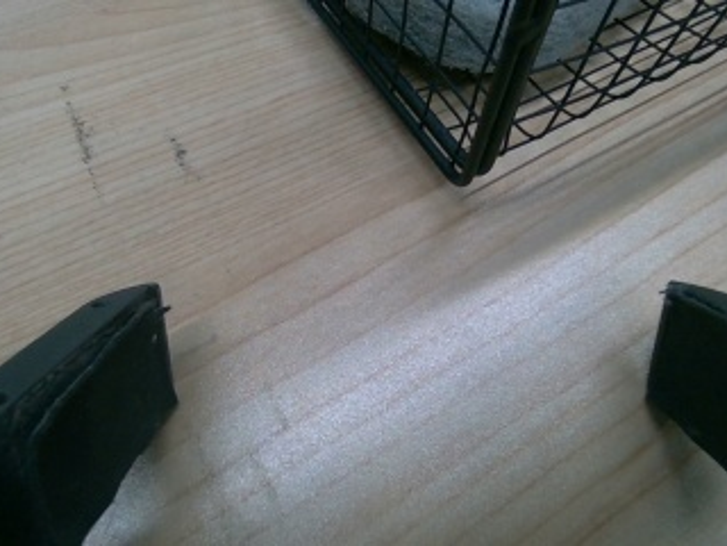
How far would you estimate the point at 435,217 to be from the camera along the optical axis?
0.379 ft

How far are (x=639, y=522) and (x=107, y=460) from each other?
0.289ft

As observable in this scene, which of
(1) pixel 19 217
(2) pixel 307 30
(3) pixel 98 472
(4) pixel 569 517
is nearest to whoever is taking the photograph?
(3) pixel 98 472

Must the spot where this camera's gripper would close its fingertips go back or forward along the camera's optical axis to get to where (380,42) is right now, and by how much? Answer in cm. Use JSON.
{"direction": "forward", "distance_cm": 2.3}

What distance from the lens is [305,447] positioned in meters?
0.092

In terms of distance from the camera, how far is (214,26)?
0.144 m

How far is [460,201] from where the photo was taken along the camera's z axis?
0.385ft

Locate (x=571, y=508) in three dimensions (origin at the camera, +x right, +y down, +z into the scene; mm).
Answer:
(37, 42, 88)

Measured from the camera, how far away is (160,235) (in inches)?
4.44

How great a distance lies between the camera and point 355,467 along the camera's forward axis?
9.1cm

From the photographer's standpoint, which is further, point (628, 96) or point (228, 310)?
point (628, 96)

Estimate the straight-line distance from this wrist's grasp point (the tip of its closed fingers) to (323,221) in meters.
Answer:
0.026

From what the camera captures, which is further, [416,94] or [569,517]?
[416,94]

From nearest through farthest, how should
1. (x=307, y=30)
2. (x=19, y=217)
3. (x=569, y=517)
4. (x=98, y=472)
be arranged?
(x=98, y=472)
(x=569, y=517)
(x=19, y=217)
(x=307, y=30)

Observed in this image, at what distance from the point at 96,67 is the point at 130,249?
6.2 centimetres

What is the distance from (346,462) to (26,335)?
0.071 metres

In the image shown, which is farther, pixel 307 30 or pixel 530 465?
pixel 307 30

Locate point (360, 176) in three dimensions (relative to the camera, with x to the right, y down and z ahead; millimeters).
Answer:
(-1, -24, 121)

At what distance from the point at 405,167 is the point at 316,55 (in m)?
0.046

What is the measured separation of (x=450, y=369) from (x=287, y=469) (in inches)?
1.45

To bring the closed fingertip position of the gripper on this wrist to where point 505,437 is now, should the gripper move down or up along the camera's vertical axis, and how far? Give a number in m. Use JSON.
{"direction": "down", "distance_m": 0.024}

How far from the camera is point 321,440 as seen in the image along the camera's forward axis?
0.093 m

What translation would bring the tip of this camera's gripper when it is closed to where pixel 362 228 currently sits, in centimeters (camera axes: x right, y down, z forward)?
(-0.8, -1.8, 0.0)

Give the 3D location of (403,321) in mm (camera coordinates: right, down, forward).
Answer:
(8, 10, 104)

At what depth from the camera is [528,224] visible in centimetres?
11.5

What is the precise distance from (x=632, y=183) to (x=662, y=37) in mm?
56

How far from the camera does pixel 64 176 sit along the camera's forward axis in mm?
120
